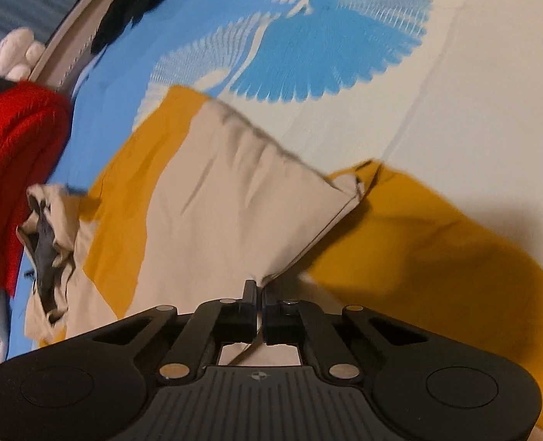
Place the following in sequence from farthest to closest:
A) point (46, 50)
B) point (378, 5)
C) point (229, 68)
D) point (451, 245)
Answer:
1. point (46, 50)
2. point (229, 68)
3. point (378, 5)
4. point (451, 245)

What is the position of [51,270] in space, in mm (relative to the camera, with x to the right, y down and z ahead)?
(-324, 74, 332)

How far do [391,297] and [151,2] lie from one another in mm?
756

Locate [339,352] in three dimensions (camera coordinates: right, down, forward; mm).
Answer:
(17, 33, 66)

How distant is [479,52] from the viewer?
15.7 centimetres

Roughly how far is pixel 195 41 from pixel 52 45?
863mm

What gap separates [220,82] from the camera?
0.29m

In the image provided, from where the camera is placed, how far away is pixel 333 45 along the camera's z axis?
229 millimetres

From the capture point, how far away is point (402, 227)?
16.1cm

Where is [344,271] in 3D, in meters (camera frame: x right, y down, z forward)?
(0.045, 0.031, 0.171)

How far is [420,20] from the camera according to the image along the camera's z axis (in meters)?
0.19

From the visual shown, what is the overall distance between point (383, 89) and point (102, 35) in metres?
0.82

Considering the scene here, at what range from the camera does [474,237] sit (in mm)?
137

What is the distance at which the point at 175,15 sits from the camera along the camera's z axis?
0.42 meters

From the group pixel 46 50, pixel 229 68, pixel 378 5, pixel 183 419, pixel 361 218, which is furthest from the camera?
pixel 46 50

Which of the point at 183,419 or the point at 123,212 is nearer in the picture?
the point at 183,419

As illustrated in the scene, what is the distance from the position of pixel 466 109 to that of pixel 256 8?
29.1 cm

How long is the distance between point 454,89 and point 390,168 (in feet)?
0.27

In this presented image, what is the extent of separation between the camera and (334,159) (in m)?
0.20

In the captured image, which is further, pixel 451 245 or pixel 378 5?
pixel 378 5

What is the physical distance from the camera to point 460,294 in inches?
5.22

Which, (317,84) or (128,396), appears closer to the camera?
(128,396)

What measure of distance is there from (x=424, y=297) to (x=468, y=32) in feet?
0.73
